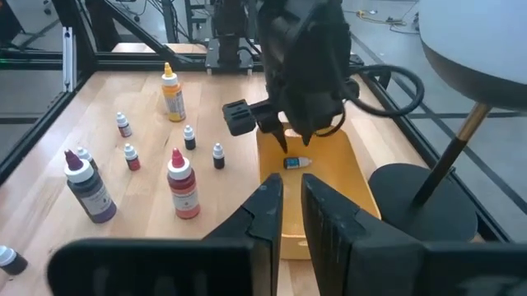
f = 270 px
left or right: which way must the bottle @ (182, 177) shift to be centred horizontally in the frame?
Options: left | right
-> right
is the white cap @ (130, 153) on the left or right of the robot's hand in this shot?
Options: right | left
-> left
